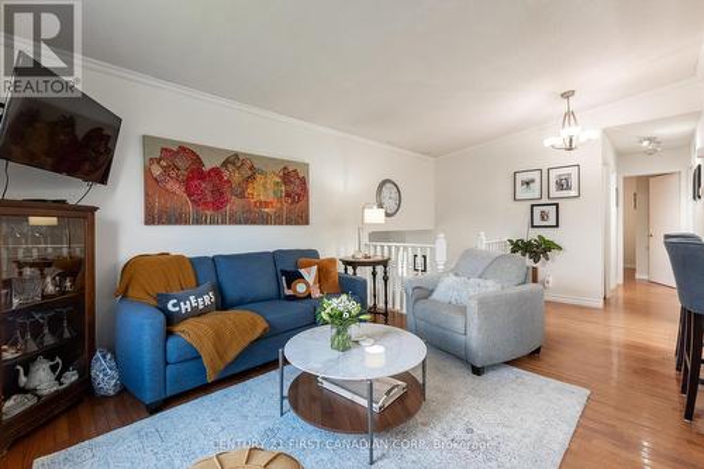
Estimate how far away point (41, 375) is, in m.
1.954
